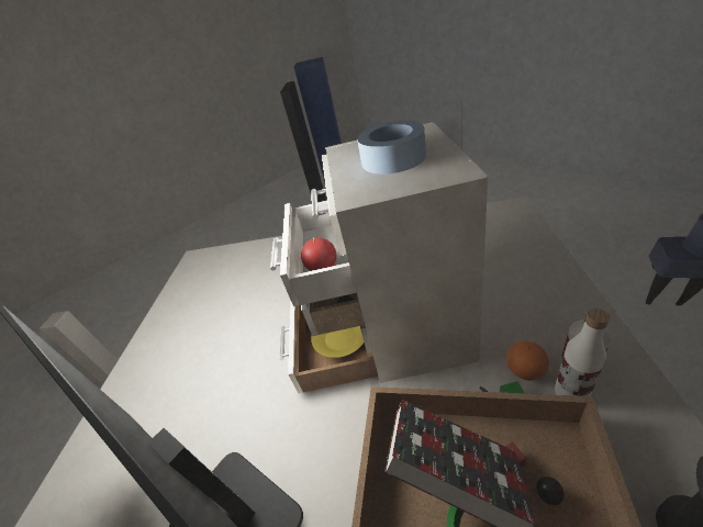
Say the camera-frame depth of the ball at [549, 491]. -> 55.8 cm
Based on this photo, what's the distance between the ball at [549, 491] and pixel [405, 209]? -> 49.8 cm
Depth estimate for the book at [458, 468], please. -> 51.9 cm
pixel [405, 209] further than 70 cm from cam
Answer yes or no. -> no
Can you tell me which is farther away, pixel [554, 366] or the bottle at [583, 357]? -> pixel [554, 366]
